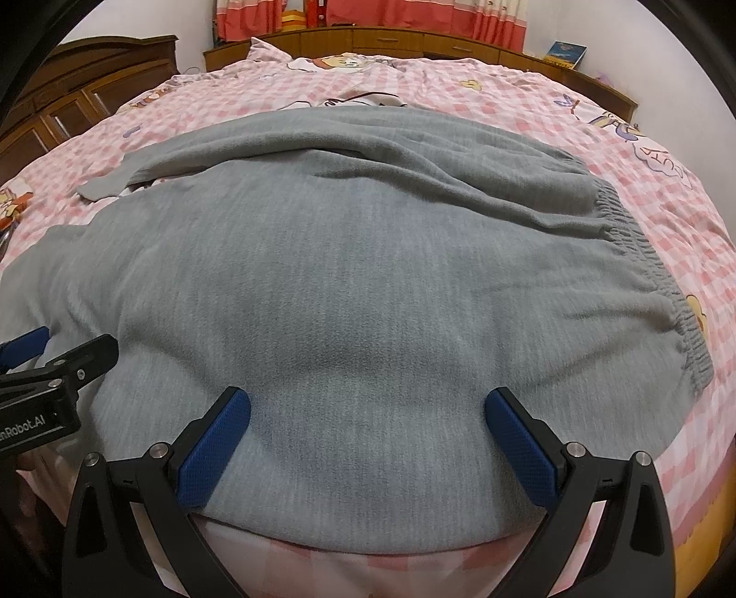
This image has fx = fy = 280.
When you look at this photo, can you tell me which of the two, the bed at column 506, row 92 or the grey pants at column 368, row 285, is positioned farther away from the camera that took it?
Comparing the grey pants at column 368, row 285 and the bed at column 506, row 92, the more distant object is the bed.
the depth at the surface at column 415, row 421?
The surface at column 415, row 421 has a depth from the camera of 9.4 centimeters.
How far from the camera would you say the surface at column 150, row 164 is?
The estimated depth of the surface at column 150, row 164 from the camera is 16.6 centimeters.
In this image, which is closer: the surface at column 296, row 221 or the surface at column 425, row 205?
Comparing how far the surface at column 296, row 221 and the surface at column 425, row 205 are from the camera, the nearer is the surface at column 296, row 221.
